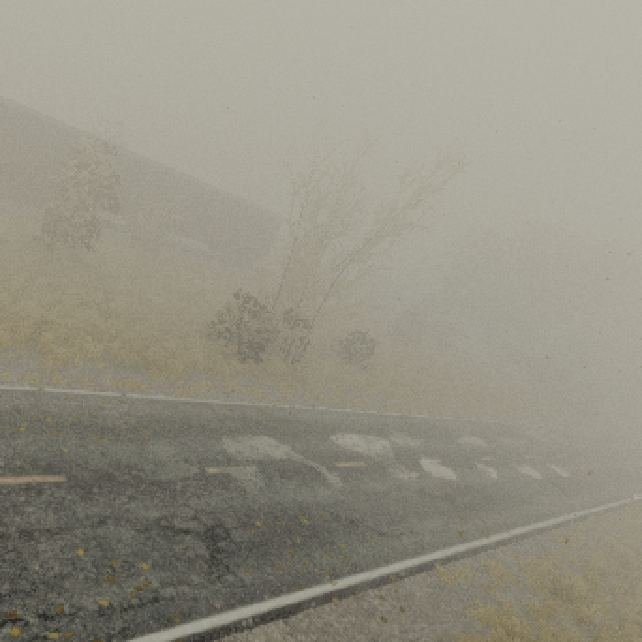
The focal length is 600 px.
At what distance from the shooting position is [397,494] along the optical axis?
18173 mm

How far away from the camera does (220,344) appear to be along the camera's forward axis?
82.0 ft

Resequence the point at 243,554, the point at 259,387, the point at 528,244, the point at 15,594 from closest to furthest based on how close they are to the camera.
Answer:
1. the point at 15,594
2. the point at 243,554
3. the point at 259,387
4. the point at 528,244

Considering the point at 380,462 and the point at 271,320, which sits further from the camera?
the point at 271,320

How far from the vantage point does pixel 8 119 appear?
28798 mm

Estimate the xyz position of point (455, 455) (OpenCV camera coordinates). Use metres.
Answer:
(5.22, 5.16, 24.87)

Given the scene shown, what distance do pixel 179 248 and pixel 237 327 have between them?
1987 centimetres

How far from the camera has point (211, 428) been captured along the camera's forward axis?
16443 mm

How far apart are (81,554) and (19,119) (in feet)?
87.8

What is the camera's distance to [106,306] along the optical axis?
2127 cm

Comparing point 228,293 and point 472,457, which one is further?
point 228,293

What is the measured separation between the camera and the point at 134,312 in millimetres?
23571

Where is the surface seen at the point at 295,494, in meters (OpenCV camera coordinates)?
(-0.67, 4.13, 15.12)

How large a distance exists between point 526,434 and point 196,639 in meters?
29.7

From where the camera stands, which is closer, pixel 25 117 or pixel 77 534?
pixel 77 534

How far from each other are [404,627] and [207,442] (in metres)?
6.11

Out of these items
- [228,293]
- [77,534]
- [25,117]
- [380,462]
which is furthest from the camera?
[228,293]

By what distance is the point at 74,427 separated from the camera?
518 inches

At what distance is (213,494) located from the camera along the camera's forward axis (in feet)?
43.5

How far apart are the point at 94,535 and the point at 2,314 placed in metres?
10.1

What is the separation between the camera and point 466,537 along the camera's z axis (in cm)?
1785
